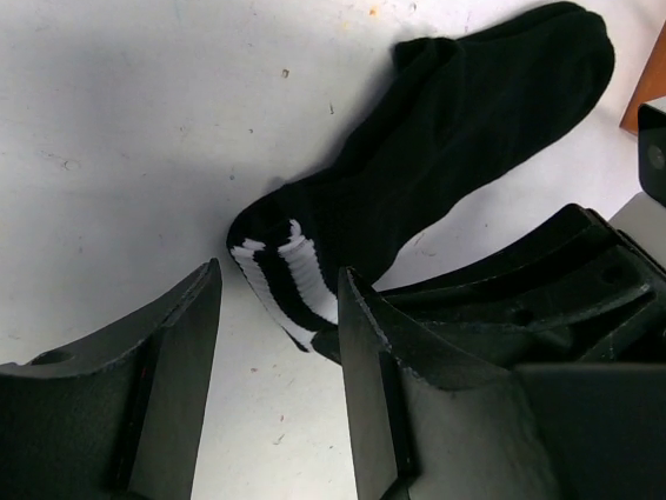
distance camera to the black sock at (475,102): 21 centimetres
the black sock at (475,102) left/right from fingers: 9 centimetres right
